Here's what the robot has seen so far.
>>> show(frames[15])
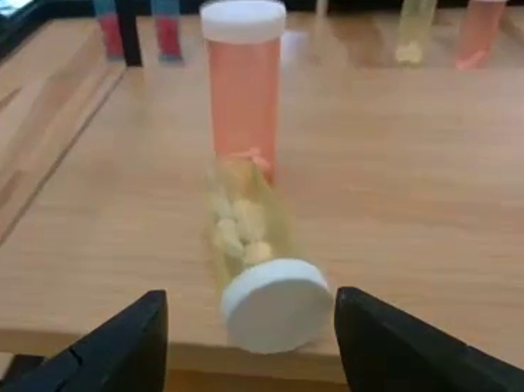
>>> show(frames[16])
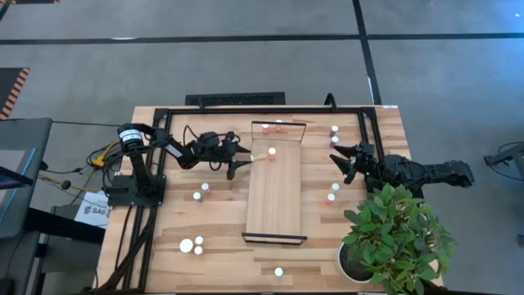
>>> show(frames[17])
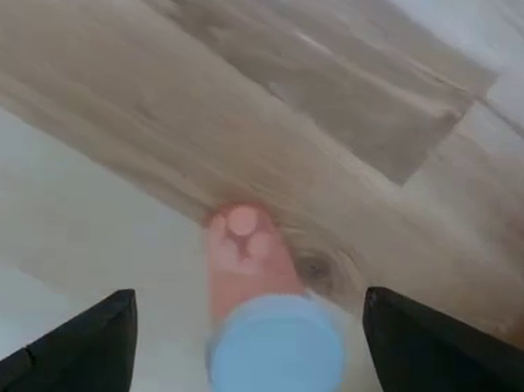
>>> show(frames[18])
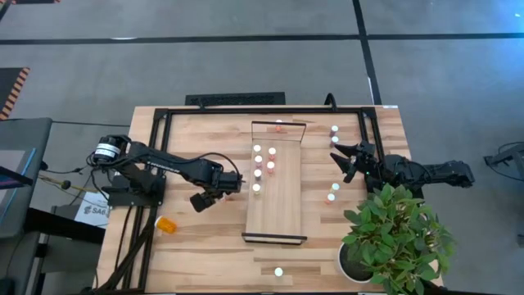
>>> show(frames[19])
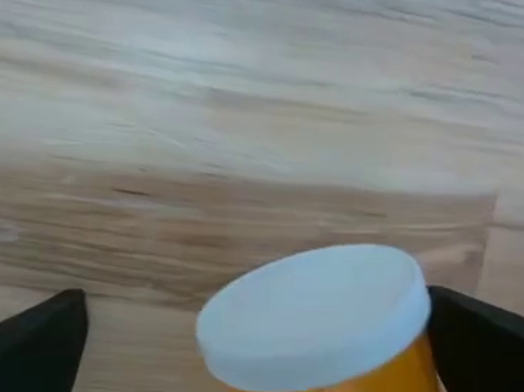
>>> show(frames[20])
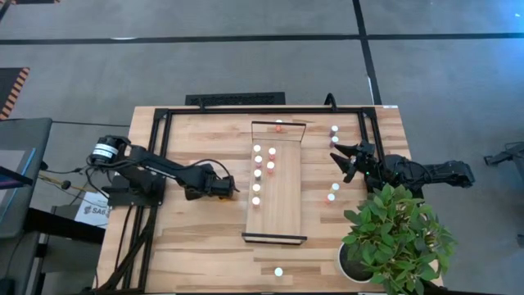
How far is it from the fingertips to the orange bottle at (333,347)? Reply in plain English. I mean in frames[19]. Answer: The fingertips are 0.026 metres from the orange bottle at (333,347).
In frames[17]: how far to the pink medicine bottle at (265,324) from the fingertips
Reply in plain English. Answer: That's about 0.027 metres.
